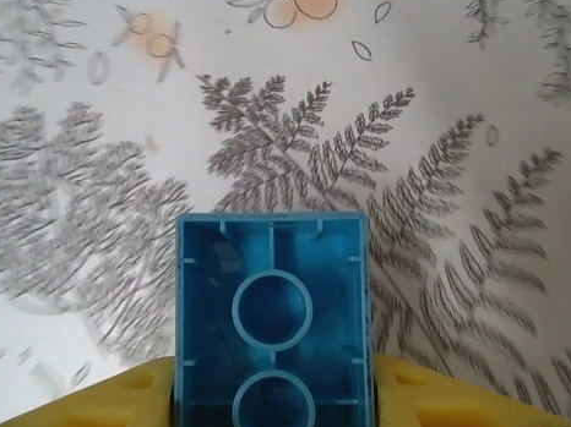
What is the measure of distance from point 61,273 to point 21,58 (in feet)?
0.201

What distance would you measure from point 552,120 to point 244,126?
3.00 inches

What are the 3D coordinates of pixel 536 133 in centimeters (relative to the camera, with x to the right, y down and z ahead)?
(6.1, -2.0, 11.8)

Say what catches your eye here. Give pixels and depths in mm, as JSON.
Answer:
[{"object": "blue lego", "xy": [273, 359], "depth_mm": 81}]

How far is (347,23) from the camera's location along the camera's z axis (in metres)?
0.125

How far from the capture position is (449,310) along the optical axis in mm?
113

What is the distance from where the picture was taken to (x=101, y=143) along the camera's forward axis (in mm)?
123

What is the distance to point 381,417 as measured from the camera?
0.077 metres

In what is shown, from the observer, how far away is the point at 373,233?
11.6 cm

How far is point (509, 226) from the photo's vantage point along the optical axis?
0.115m

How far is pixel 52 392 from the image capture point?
0.113 metres

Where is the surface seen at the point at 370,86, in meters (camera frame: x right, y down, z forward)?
(0.022, -0.033, 0.122)

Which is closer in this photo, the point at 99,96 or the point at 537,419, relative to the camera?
the point at 537,419

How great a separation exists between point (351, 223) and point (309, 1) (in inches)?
2.82

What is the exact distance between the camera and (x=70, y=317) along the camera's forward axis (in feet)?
0.381

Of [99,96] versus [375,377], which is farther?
[99,96]

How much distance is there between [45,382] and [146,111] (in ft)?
0.235
